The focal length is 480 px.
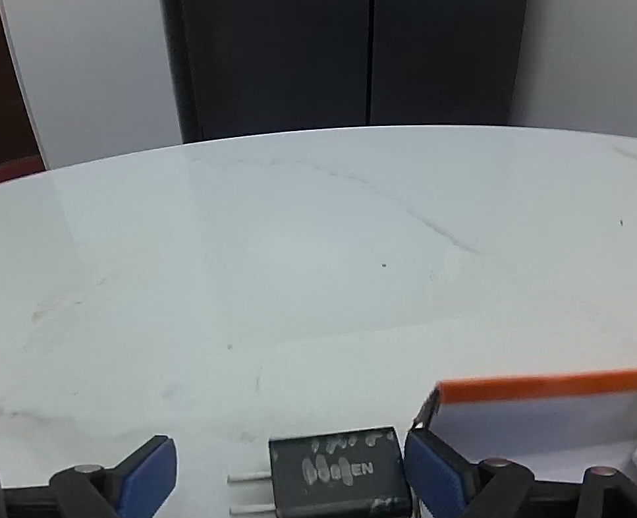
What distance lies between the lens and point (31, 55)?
87.7 centimetres

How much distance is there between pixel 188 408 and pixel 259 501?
0.05 metres

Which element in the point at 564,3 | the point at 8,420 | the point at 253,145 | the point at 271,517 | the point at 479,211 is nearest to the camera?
the point at 271,517

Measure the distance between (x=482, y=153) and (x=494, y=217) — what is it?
0.09 metres

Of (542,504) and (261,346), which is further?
(261,346)

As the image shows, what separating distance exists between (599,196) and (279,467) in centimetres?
30.5

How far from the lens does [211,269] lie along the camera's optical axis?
0.25m

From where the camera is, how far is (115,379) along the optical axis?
19.8 centimetres

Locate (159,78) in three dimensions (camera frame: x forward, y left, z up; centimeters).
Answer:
(100.2, 34.0, 40.7)

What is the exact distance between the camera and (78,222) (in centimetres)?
29.3

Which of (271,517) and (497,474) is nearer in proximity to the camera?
(497,474)

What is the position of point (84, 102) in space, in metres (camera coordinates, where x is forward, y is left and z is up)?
(0.985, 0.514, 0.368)

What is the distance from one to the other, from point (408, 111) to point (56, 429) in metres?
1.17

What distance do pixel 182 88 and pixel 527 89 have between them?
0.90 m

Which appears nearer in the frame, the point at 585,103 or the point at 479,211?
the point at 479,211

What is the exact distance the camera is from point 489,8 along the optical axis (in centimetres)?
104.8

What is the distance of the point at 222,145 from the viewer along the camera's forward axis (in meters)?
0.36

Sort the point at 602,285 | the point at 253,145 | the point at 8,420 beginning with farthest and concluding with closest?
1. the point at 253,145
2. the point at 602,285
3. the point at 8,420

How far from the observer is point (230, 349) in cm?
21.2

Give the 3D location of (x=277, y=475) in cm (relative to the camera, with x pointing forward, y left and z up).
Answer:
(14.5, 1.3, -6.8)

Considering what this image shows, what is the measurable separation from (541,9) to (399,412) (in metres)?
1.26

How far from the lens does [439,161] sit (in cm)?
34.3

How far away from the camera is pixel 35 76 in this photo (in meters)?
0.91
